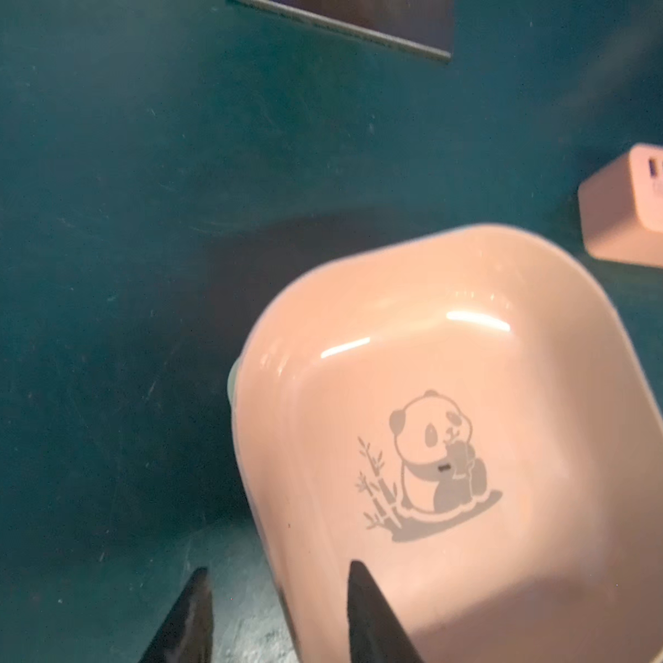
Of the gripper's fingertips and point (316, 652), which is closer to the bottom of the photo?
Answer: Point (316, 652).
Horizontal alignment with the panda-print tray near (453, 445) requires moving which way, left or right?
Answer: Right.
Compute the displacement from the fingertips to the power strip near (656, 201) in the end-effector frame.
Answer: 19.8 cm right, 7.0 cm up and 14.6 cm forward.
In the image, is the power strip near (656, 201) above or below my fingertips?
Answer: Above.
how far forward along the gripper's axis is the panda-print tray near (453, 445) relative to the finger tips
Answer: Approx. 6.5 cm.
